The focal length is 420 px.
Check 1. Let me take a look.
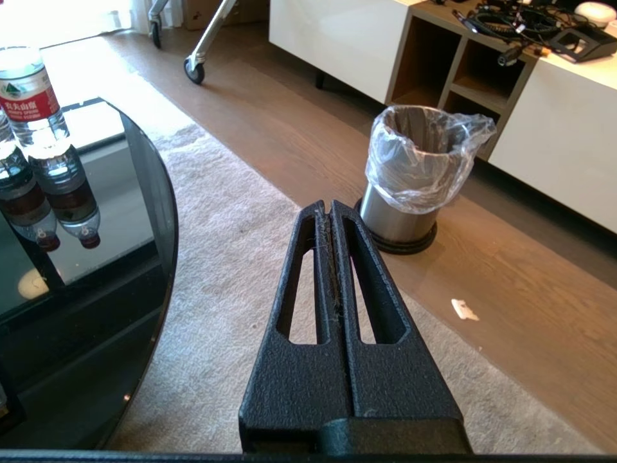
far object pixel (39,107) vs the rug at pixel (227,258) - the rug at pixel (227,258)
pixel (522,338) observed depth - 95.7cm
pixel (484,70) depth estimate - 121.3cm
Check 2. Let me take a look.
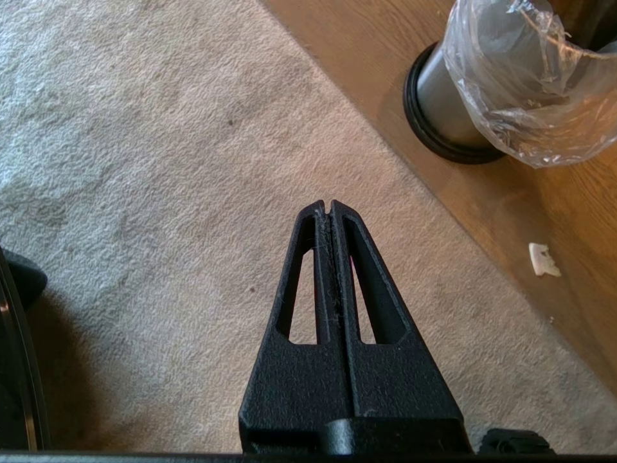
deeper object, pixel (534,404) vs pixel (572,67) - pixel (534,404)
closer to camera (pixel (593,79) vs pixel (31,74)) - pixel (593,79)
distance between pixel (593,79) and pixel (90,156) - 70.3cm
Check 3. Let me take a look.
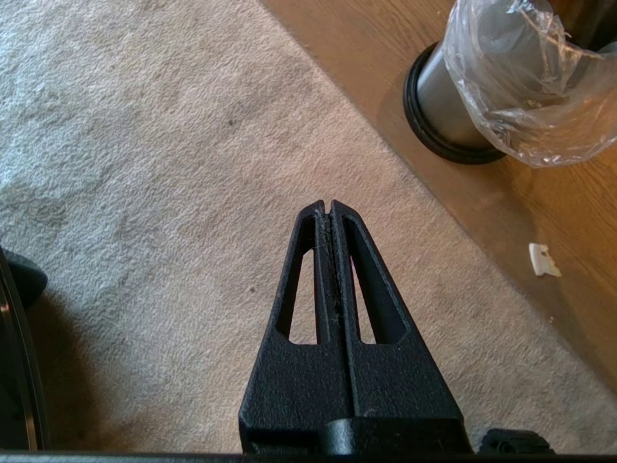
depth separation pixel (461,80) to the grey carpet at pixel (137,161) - 14.8cm
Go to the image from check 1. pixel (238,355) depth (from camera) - 85.6cm
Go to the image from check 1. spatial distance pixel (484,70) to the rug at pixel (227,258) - 88.7cm
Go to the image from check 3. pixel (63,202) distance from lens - 67.3cm
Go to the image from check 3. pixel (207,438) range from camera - 63.2cm
